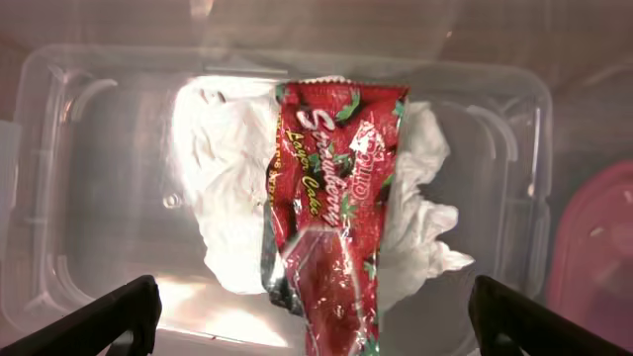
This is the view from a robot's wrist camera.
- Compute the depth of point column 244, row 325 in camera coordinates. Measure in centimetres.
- about 19.5 centimetres
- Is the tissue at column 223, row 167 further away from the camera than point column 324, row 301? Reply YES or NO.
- YES
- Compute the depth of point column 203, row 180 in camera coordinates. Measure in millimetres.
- about 190 millimetres
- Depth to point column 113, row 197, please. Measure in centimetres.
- about 20.6 centimetres
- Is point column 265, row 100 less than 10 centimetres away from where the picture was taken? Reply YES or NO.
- NO
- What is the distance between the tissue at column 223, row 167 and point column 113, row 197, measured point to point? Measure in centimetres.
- about 8.5 centimetres
